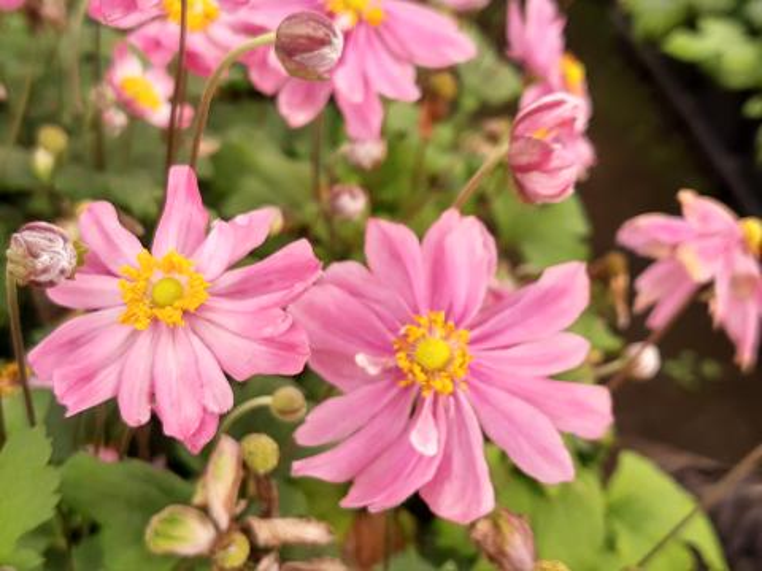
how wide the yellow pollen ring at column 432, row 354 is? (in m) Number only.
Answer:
0.016
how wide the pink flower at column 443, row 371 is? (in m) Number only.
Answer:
0.064
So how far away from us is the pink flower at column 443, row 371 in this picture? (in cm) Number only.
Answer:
30.8
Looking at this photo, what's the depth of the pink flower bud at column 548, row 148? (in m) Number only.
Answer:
0.299
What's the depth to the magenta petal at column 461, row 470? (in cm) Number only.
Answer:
29.8
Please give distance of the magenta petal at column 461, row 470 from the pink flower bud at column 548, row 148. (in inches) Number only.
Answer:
2.7
